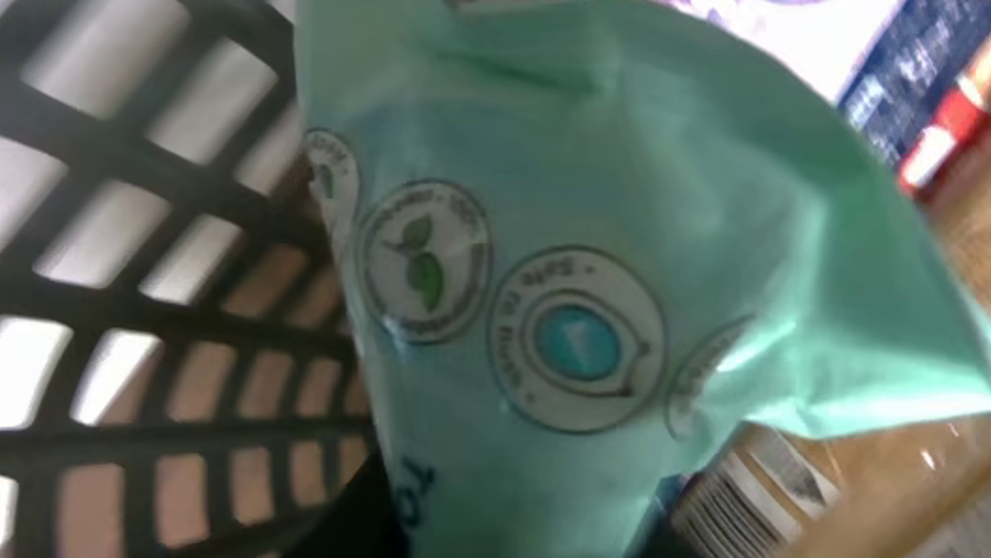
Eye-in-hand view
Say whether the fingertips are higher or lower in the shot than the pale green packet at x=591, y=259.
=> lower
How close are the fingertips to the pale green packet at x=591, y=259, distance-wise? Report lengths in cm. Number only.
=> 4.3
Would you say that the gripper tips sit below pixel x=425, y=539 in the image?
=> no
